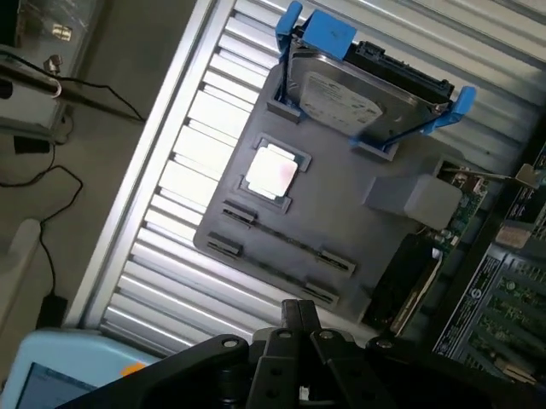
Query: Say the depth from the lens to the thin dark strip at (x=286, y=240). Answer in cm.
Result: 34.7 cm.
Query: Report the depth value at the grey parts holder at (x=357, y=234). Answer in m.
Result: 0.346 m.
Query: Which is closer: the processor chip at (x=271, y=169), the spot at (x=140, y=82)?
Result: The processor chip at (x=271, y=169).
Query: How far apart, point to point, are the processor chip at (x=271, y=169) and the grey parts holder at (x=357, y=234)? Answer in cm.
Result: 11.1 cm.
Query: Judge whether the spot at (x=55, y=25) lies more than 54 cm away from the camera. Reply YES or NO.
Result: YES.
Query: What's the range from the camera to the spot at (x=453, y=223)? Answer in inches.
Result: 10.8 in.
